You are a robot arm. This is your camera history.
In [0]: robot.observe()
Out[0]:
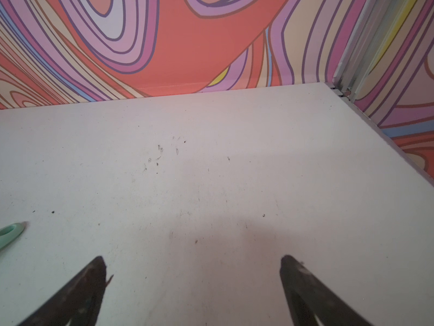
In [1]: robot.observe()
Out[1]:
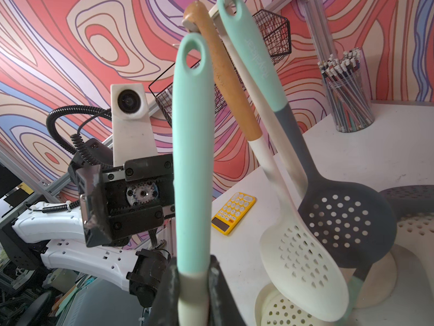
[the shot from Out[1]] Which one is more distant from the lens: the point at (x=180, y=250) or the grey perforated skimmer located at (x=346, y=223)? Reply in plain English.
The grey perforated skimmer located at (x=346, y=223) sits farther back.

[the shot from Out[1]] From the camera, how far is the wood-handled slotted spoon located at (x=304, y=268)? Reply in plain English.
It's 26 centimeters away.

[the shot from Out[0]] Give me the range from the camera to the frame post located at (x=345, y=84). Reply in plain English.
Somewhere near 41 centimeters.

